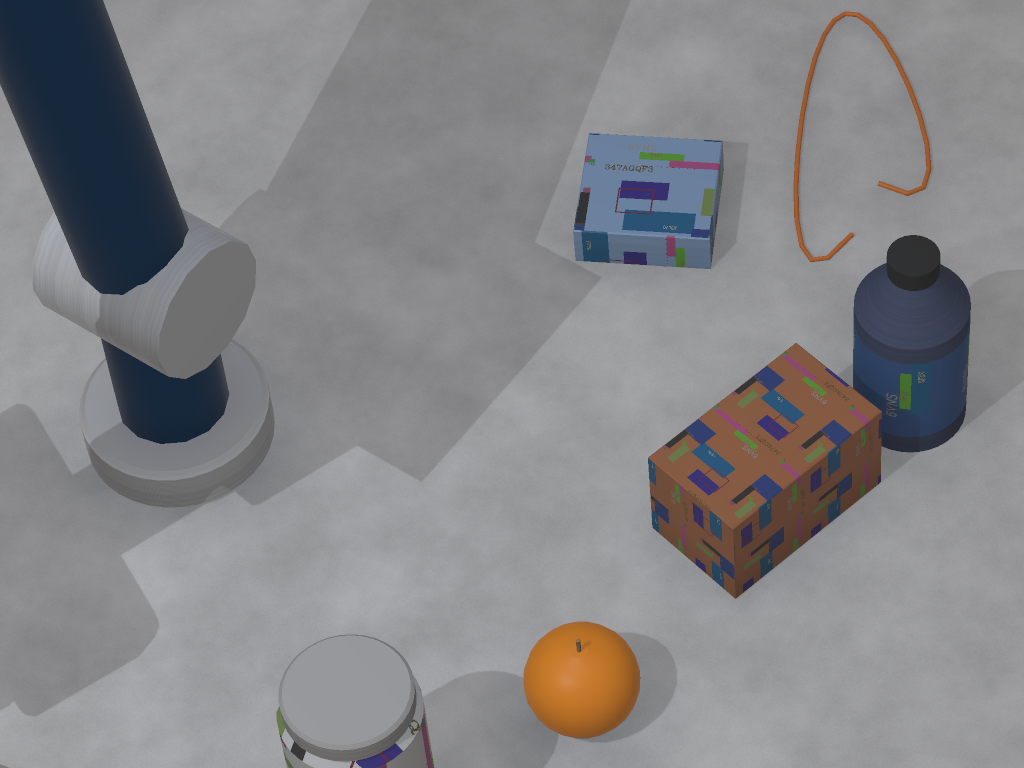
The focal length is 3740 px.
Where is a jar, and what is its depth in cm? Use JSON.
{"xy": [352, 707], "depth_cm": 193.8}
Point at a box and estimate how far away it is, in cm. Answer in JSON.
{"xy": [649, 201], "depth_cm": 228.0}
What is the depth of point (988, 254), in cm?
227.5
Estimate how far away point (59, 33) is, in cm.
187.7
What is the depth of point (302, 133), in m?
2.372
